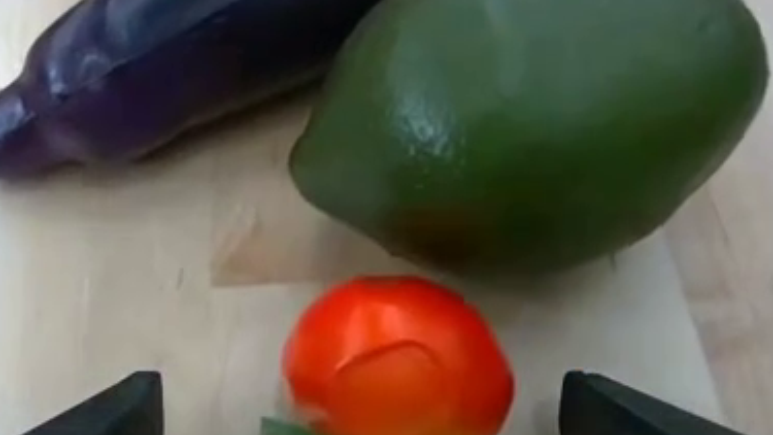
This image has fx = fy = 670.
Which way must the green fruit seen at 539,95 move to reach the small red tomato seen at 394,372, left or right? left
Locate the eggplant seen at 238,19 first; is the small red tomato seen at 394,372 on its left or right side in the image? right
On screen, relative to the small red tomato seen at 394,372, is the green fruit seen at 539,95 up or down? up
